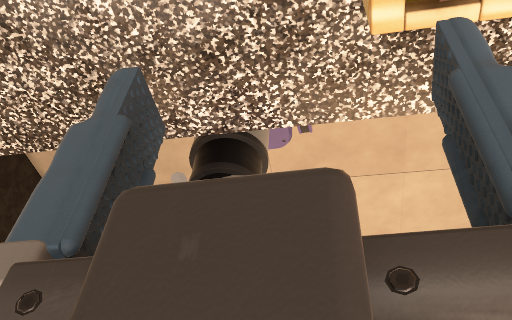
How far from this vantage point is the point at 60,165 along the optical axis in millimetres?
121

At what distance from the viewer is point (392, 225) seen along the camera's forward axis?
6.492 feet

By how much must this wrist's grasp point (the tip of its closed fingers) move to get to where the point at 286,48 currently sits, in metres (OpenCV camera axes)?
(0.021, -0.088, 0.317)

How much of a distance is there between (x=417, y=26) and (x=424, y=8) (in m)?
0.013

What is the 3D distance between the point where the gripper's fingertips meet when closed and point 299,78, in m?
0.349

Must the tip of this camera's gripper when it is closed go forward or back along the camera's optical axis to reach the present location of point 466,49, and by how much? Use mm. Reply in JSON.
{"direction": "back", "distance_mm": 33}

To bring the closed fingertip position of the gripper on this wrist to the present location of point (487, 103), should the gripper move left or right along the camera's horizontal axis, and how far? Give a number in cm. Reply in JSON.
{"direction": "right", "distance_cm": 4.3}

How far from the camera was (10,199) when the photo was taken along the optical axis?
170.2 centimetres

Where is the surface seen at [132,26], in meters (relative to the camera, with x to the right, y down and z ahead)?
(-0.125, -0.136, 0.466)

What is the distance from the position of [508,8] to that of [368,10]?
96 mm

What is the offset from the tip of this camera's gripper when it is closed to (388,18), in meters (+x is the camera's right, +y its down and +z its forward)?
(0.086, -0.076, 0.177)

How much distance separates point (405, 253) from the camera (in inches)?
2.76

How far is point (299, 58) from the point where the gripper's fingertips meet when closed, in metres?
0.336

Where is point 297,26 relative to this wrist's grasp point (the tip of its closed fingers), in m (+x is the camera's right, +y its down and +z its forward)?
(0.031, -0.106, 0.300)

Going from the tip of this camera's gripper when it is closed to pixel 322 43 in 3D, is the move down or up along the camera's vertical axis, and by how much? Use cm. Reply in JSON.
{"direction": "up", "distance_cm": 9.1}

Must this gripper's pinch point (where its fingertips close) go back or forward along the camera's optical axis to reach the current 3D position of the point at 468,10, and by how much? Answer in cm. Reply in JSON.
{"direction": "forward", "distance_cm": 17.0}

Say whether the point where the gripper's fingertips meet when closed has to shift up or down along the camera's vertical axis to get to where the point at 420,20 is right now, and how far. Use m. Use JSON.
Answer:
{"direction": "up", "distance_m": 0.074}

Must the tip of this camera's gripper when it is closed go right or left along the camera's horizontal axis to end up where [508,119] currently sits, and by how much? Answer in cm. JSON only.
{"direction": "right", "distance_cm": 4.5}

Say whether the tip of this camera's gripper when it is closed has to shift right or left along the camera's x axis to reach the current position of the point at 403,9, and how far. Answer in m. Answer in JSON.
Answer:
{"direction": "right", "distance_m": 0.095}

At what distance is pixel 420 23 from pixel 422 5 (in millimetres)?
13
